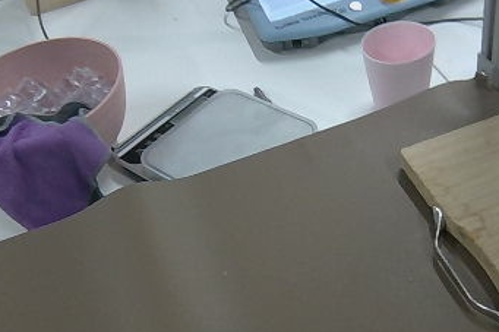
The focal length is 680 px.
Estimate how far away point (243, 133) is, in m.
0.705
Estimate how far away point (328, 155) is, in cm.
56.0
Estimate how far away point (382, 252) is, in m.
0.481
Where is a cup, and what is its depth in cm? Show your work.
Pixel: (398, 48)
Endpoints: (367, 68), (433, 55)
Apparent size = √((433 − 367)² + (68 − 55)²) = 67 px
Actual size ≈ 6.6 cm
Depth = focal length × actual size / apparent size = 680 × 6.6 / 67 = 67.0 cm
